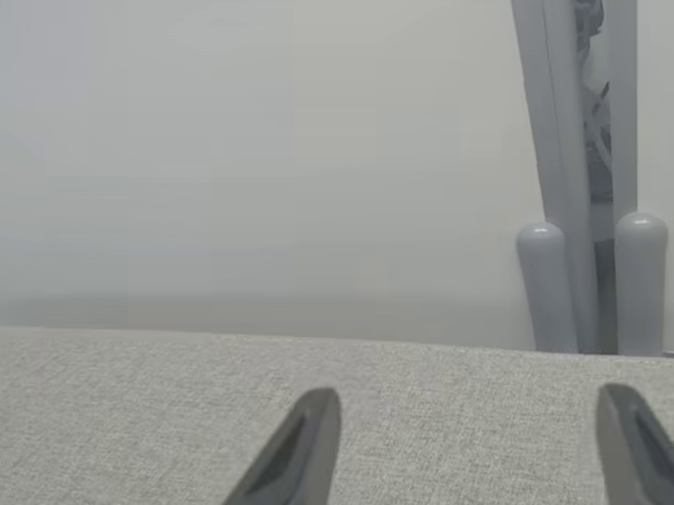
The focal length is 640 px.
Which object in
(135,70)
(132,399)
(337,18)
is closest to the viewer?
(132,399)

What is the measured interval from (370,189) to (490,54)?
0.483 ft

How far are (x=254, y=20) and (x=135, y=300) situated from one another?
33.3 centimetres

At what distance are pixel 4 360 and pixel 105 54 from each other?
9.35 inches

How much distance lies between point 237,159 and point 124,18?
0.384 feet

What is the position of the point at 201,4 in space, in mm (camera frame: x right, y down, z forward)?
(-85, -159, 467)

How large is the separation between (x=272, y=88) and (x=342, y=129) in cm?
5.5

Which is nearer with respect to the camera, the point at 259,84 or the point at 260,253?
the point at 259,84

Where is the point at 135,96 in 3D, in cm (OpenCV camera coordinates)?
(-14.7, -11.4, 53.6)

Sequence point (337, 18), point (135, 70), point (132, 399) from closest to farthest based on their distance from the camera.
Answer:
1. point (132, 399)
2. point (337, 18)
3. point (135, 70)

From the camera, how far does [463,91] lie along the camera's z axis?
1.380 ft

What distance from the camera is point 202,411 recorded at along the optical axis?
0.30m

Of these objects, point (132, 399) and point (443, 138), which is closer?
point (132, 399)

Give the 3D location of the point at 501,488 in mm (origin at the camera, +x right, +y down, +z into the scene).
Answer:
(58, 85, 216)

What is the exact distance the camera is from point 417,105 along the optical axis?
1.453ft

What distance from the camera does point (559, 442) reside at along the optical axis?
0.23m

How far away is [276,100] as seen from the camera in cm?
49.2

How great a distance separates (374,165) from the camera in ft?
1.62

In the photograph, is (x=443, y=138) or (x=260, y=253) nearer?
(x=443, y=138)

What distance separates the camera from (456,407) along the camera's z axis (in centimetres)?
25.2

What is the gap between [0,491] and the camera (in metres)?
0.30

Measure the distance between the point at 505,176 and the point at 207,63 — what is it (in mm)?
223

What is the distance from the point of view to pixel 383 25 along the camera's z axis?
0.42 meters
